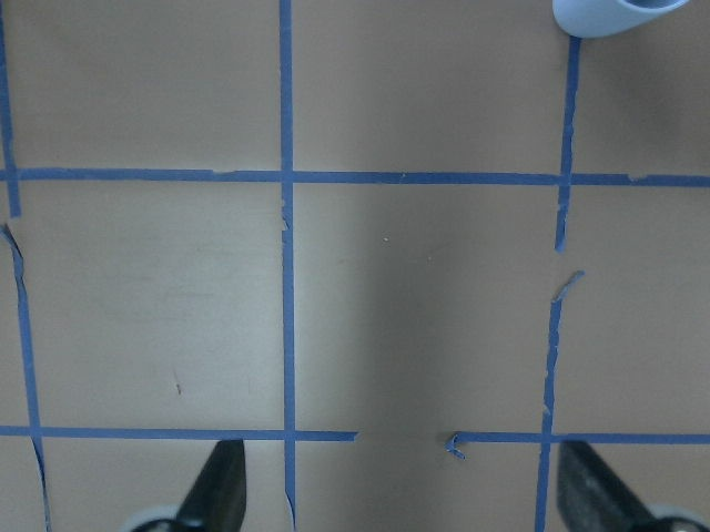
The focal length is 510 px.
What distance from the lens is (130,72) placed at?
43.4cm

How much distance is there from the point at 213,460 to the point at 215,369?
36.0 centimetres

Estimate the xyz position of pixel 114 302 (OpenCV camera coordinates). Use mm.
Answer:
(-220, 31, 466)

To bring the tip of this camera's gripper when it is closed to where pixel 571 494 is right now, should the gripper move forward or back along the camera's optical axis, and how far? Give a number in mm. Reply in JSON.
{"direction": "back", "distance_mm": 25}

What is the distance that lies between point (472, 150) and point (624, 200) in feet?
0.463

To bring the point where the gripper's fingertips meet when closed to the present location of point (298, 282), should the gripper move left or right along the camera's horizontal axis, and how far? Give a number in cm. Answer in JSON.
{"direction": "left", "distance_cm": 6.5}

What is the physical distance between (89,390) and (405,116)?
0.382 meters

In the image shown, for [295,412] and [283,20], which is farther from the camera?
[295,412]

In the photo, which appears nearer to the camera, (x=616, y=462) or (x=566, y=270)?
(x=566, y=270)

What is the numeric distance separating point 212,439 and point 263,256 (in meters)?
0.183

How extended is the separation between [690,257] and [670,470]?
20.6 cm

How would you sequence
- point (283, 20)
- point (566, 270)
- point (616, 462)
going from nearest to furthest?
point (283, 20) < point (566, 270) < point (616, 462)

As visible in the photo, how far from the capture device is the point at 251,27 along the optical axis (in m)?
0.428

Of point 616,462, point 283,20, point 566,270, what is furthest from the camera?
point 616,462

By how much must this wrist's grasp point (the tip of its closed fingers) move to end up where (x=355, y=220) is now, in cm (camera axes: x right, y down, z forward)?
(-1.5, -10.0, 29.3)

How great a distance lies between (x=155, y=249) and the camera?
459 millimetres

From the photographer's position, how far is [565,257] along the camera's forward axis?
0.458 m

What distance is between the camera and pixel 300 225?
0.455 m

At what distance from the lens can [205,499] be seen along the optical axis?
11.4cm

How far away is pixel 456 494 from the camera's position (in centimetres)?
49.5

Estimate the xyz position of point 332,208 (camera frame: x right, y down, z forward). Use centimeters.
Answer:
(-2.3, -5.2, 45.2)

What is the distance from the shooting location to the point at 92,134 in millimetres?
443

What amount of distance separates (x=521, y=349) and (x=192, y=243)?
31.3cm

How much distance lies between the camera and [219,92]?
43.6 centimetres

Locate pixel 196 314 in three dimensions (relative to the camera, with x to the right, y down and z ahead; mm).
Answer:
(-146, 42, 468)

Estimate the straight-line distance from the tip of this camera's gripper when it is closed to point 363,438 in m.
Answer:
0.342

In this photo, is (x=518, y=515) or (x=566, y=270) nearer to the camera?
(x=566, y=270)
